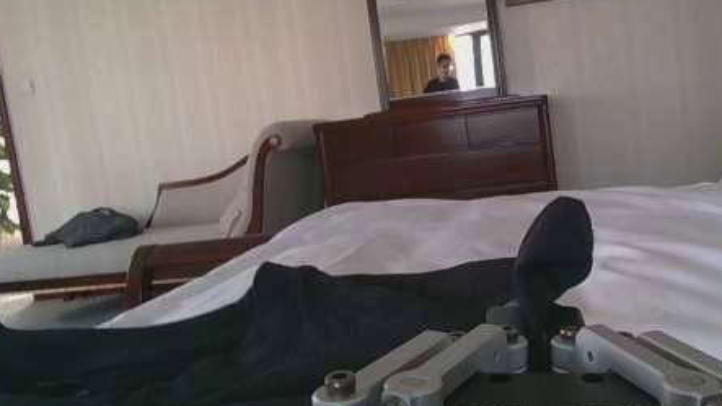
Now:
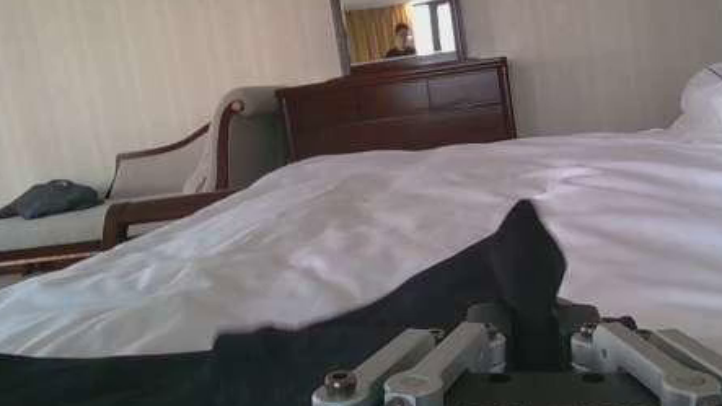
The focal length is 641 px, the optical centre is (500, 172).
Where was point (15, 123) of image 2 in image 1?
[64, 151]
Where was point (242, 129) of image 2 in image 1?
[278, 164]
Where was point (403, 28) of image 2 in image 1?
[445, 59]
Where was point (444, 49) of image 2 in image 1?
[485, 83]
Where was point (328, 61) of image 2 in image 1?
[367, 95]
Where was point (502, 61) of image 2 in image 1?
[543, 99]
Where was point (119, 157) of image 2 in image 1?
[160, 186]
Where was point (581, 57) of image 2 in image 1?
[624, 95]
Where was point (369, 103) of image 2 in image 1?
[406, 140]
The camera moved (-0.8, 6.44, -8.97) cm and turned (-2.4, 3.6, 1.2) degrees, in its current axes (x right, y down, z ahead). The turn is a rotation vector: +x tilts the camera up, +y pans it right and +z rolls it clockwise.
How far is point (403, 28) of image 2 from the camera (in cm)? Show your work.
In image 1: (445, 59)
Lens distortion: small
Corrected for the turn = (445, 59) rotated by (2.4, -3.6, -1.2) degrees = (401, 32)
Shift in y = 32 − 28 = 4 px, too small to triangulate
Depth by eye ≈ 353.8 cm
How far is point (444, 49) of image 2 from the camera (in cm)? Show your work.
In image 1: (485, 83)
Lens distortion: small
Corrected for the turn = (485, 83) rotated by (2.4, -3.6, -1.2) degrees = (442, 56)
Shift in y = 56 − 49 = 7 px, too small to triangulate
Depth by eye ≈ 354.0 cm
